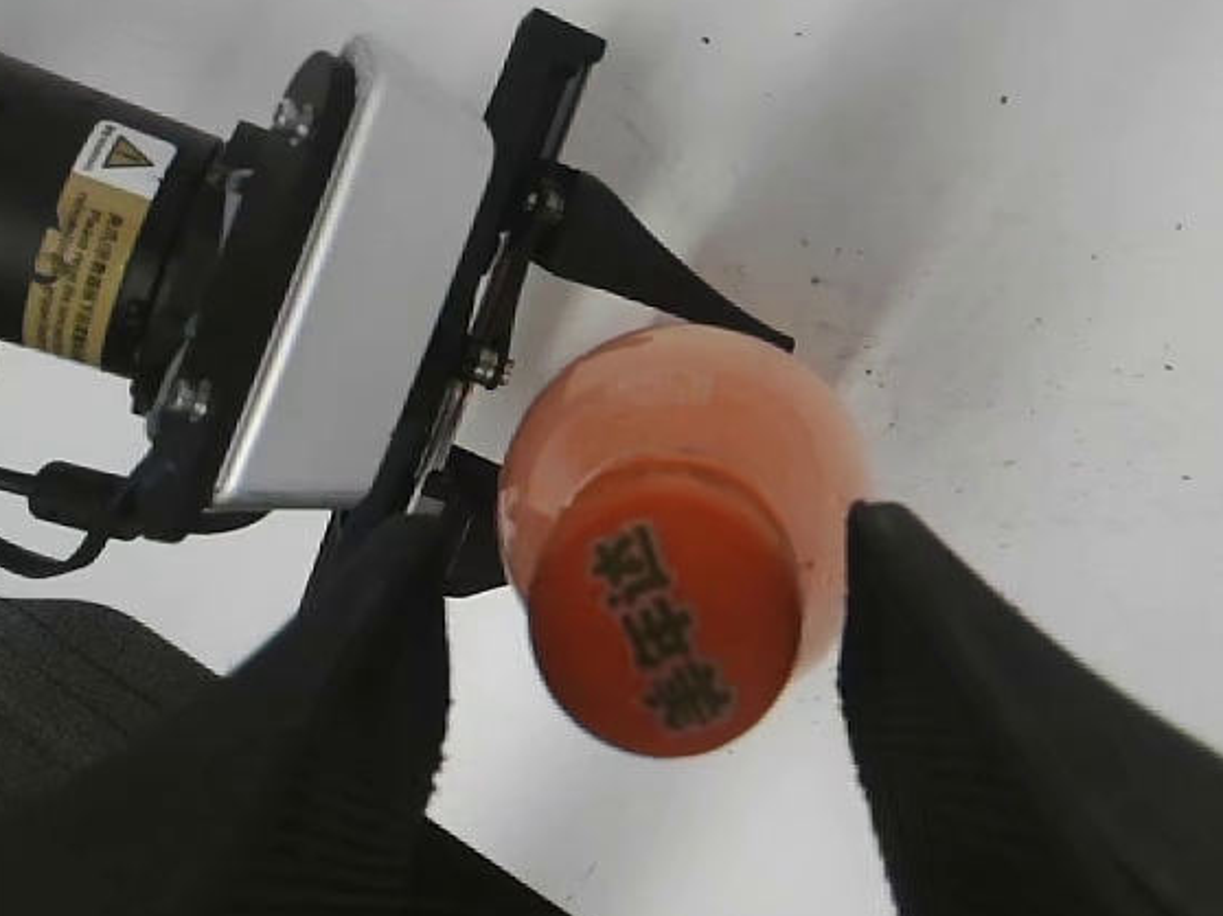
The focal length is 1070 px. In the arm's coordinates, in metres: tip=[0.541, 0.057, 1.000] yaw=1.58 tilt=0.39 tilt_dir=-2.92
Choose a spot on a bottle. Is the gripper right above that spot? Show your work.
Bottle: pixel (684, 472)
Where the gripper would land: (647, 590)
Offset right in the picture ~ 0.004 m
Offset up in the picture ~ 0.013 m
Picture right, in the arm's axes = (cos(yaw), sin(yaw)) = (cos(1.58), sin(1.58)) = (-0.009, 1.000)
Picture up, in the arm's axes = (-sin(yaw), cos(yaw)) = (-1.000, -0.009)
Move = offset right * picture right + offset up * picture up = 0.004 * (-0.009, 1.000) + 0.013 * (-1.000, -0.009) = (-0.013, 0.004) m
Target = tip + move = (0.541, 0.057) + (-0.013, 0.004) = (0.528, 0.061) m
Length of the move = sqrt((-0.013)**2 + 0.004**2) = 0.014 m
Lined up (within 0.02 m)? 0.014 < 0.02, so yes
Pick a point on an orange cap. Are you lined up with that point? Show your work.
Orange cap: pixel (665, 581)
Where the gripper would land: (647, 590)
Offset right in the picture ~ 0.002 m
Offset up in the picture ~ 0.003 m
Picture right, in the arm's axes = (cos(yaw), sin(yaw)) = (cos(1.58), sin(1.58)) = (-0.009, 1.000)
Picture up, in the arm's axes = (-sin(yaw), cos(yaw)) = (-1.000, -0.009)
Move = offset right * picture right + offset up * picture up = 0.002 * (-0.009, 1.000) + 0.003 * (-1.000, -0.009) = (-0.003, 0.002) m
Target = tip + move = (0.541, 0.057) + (-0.003, 0.002) = (0.538, 0.059) m
Length of the move = sqrt((-0.003)**2 + 0.002**2) = 0.004 m
Lined up (within 0.02 m)? 0.004 < 0.02, so yes
